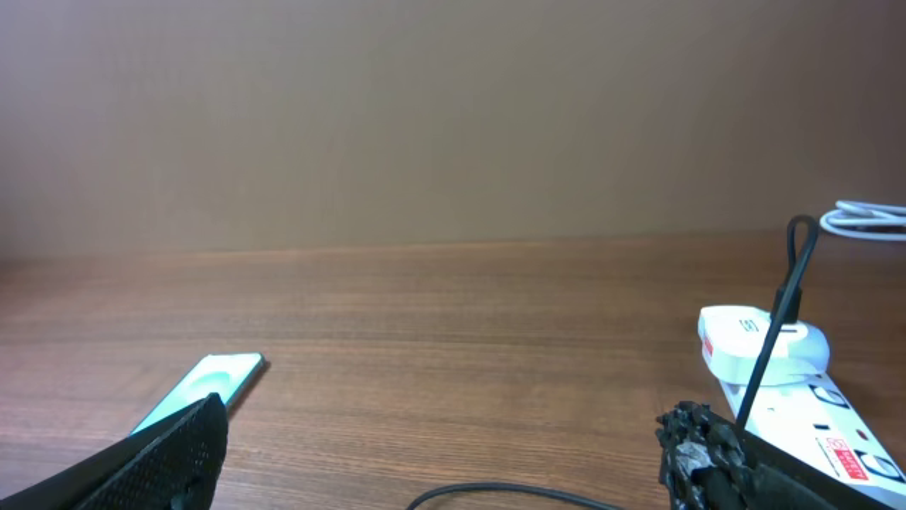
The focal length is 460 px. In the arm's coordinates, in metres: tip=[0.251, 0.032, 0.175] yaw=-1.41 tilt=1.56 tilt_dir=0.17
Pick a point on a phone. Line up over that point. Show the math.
Phone: at (224, 373)
Going straight down, the gripper lands: below the image
Offset right in the image ~ -0.232 m
Offset up in the image ~ 0.261 m
Image right, in the arm's axes = (cos(yaw), sin(yaw)) = (cos(-1.41), sin(-1.41)) = (0.160, -0.987)
Image up, in the arm's axes = (-sin(yaw), cos(yaw)) = (0.987, 0.160)
Move = offset right * image right + offset up * image up = -0.232 * (0.160, -0.987) + 0.261 * (0.987, 0.160) = (0.220, 0.271) m
New position = tip + move = (0.251, 0.032) + (0.220, 0.271) = (0.471, 0.303) m
Distance to move = sqrt(0.220**2 + 0.271**2) = 0.349 m
Lined up already (within 0.02 m)? 0.349 >= 0.02, so no
